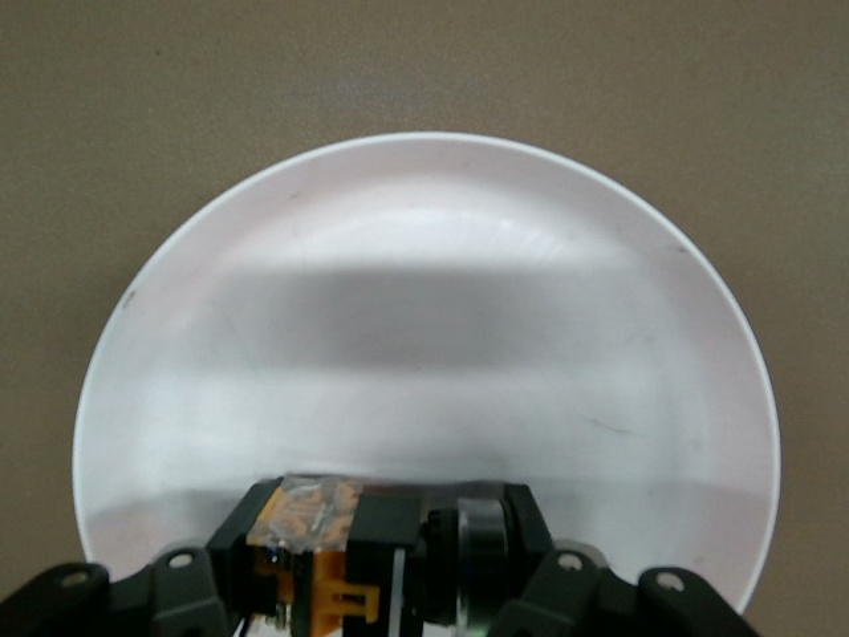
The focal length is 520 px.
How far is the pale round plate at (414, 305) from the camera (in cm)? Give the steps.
True size ≈ 16.5 cm
Edge pixels: (98, 344), (767, 380)
Apparent size = sqrt((767 - 98)^2 + (380 - 344)^2) = 670 px
Distance from the camera = focal length * true size / apparent size = 520 * 16.5 / 670 = 12.8 cm
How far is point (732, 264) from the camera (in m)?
0.14
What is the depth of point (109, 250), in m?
0.14
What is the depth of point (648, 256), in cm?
12.8
